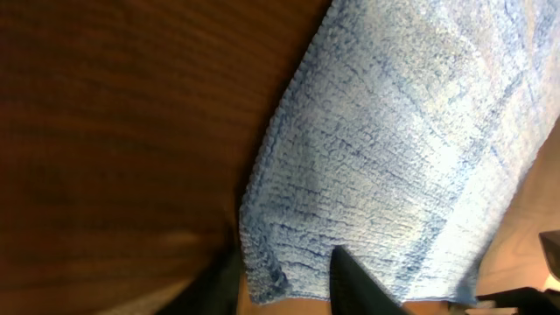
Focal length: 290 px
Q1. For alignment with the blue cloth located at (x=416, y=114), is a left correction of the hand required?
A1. no

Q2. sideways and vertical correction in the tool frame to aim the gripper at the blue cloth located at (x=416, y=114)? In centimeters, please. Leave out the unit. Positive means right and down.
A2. (6.3, -3.3)

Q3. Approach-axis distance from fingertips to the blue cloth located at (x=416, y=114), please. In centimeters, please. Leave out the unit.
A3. 5.6

